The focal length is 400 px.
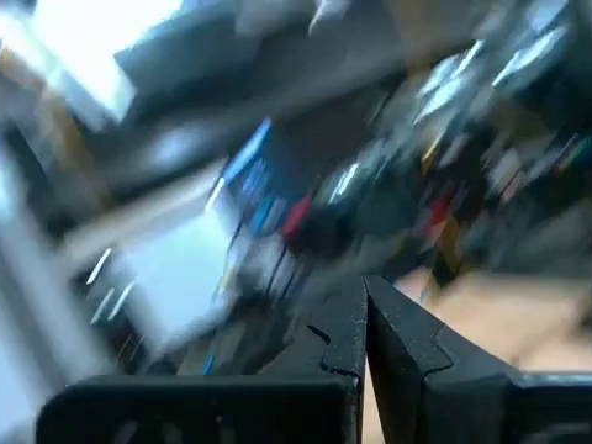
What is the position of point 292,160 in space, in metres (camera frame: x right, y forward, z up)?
(-0.016, 3.106, 0.470)

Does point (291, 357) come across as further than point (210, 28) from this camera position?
No

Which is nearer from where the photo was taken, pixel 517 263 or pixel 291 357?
pixel 291 357

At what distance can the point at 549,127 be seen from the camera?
314.3cm

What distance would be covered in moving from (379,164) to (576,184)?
1.640 meters

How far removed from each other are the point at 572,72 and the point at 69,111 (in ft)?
12.906

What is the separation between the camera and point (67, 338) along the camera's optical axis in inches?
109.36

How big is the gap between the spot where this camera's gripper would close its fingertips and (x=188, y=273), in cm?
297.3

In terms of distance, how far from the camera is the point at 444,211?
9.477ft

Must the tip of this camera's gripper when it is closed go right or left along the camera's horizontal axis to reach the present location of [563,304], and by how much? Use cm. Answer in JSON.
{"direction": "right", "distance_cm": 21.1}

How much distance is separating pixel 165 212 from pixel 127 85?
3.028ft

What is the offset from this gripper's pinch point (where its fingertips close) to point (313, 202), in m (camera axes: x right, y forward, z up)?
(0.124, 2.959, 0.164)

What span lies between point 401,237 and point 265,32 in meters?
1.920

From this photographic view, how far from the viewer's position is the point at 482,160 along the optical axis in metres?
2.970

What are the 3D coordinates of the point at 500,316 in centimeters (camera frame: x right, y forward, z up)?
(19.0, 35.7, -8.8)

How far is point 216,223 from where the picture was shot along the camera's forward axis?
3.025 metres

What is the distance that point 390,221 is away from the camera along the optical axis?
3101mm

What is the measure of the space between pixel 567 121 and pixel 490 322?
11.828 ft

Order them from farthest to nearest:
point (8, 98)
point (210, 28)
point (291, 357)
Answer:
1. point (210, 28)
2. point (8, 98)
3. point (291, 357)

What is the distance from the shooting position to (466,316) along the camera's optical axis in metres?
0.385

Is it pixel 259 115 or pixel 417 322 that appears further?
pixel 259 115

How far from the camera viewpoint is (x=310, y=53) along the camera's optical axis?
3182 mm

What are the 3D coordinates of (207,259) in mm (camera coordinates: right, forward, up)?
(-633, 2980, -274)

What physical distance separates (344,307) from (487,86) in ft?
12.040

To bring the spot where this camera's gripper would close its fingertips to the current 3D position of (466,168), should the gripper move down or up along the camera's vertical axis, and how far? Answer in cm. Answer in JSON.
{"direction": "up", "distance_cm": 42.3}

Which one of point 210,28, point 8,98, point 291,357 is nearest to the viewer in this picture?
point 291,357

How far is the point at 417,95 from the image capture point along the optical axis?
10.524ft
